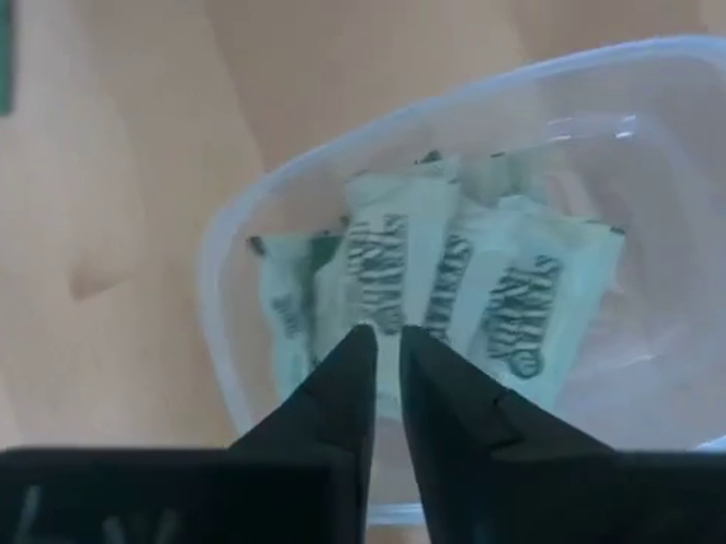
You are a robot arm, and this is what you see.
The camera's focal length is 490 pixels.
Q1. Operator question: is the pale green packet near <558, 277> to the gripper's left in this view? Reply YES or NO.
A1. NO

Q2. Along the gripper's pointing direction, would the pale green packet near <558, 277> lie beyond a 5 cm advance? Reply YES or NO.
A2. NO

